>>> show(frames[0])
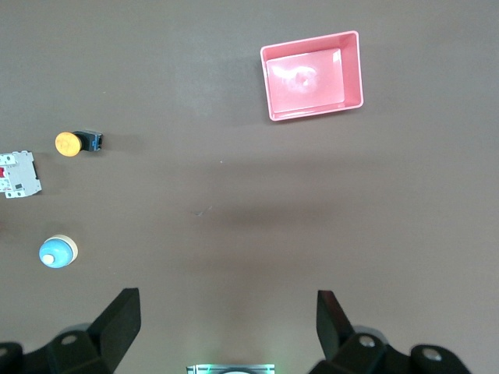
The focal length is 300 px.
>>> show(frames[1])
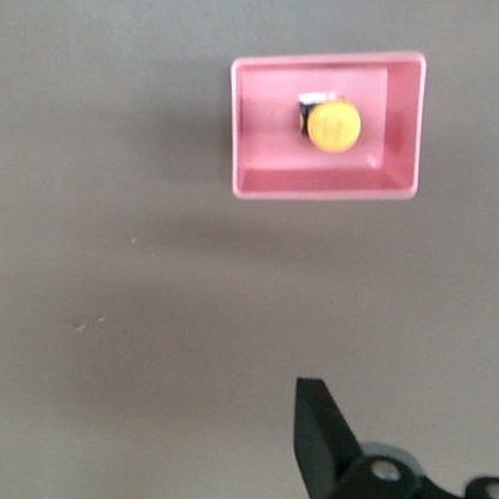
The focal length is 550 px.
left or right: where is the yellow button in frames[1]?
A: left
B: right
B
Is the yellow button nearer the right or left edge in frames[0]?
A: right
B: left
B
